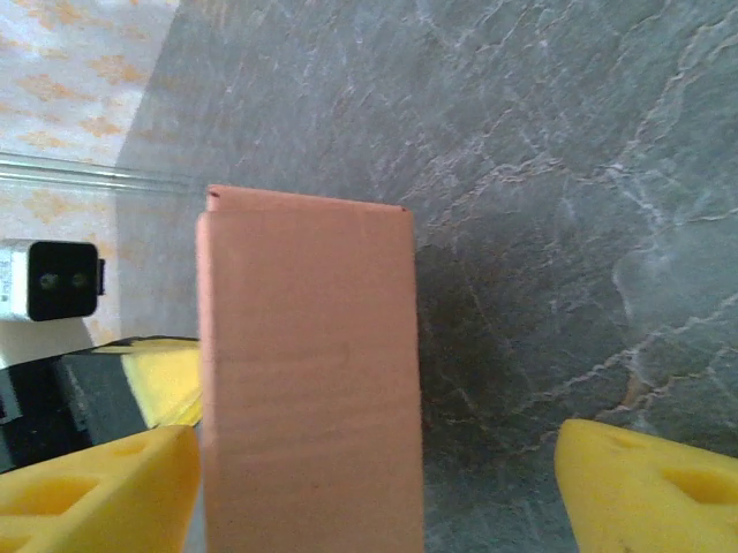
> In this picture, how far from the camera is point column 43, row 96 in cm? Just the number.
52.9
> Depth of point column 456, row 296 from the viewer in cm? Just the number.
14.7
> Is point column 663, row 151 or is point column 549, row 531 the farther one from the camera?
point column 549, row 531
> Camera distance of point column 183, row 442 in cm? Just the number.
8.8
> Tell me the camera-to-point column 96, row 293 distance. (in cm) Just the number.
25.1
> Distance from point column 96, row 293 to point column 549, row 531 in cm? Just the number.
24.9
